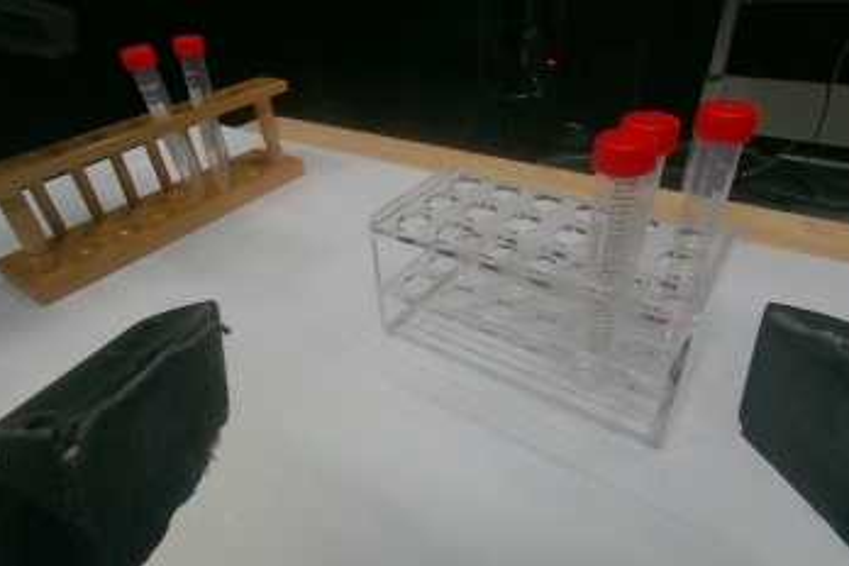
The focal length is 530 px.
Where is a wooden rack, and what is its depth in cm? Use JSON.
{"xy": [69, 257], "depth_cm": 37.0}
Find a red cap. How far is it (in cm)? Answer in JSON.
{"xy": [728, 115], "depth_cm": 19.5}
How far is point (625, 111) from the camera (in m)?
1.581
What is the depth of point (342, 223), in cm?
41.4
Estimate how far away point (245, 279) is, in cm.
35.9
